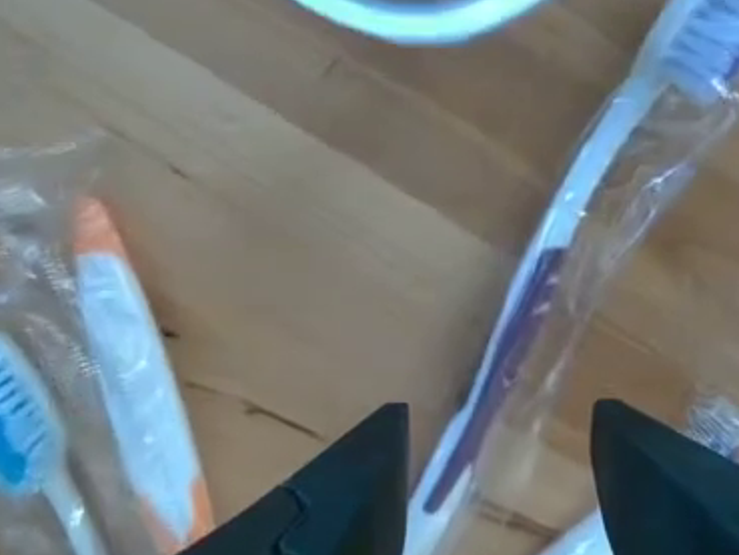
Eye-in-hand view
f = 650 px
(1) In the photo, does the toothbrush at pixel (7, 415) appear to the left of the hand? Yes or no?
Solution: Yes.
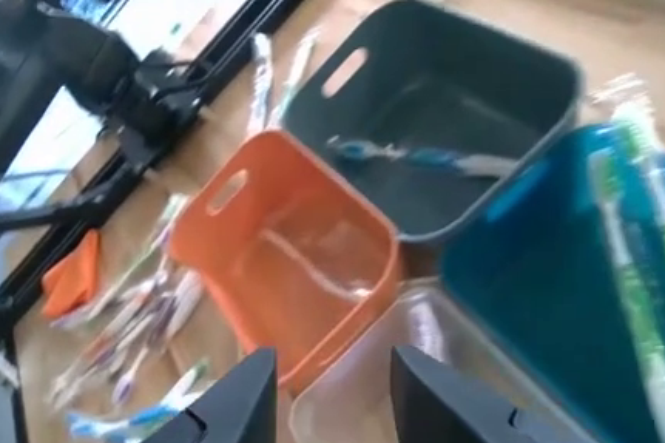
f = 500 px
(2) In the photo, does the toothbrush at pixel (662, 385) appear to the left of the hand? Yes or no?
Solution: No.
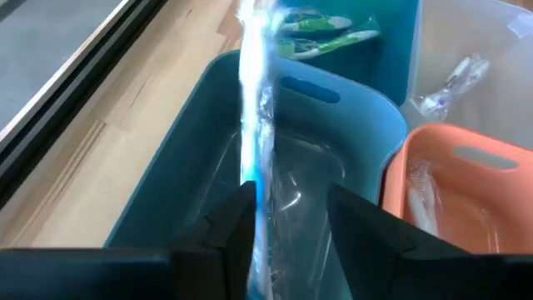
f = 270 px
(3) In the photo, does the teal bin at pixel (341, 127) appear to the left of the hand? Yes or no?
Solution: No.
